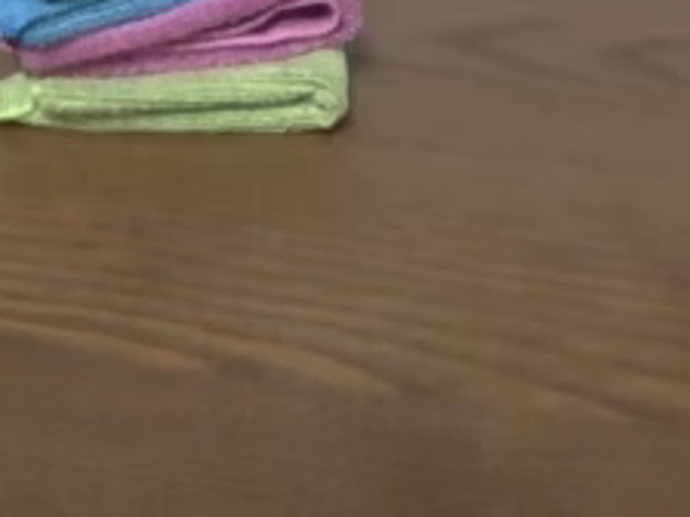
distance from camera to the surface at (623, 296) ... 35.7 cm
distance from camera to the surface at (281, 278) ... 36.5 cm
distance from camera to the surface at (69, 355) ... 33.4 cm
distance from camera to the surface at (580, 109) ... 46.1 cm
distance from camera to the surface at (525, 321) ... 34.8 cm
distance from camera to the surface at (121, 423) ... 31.1 cm
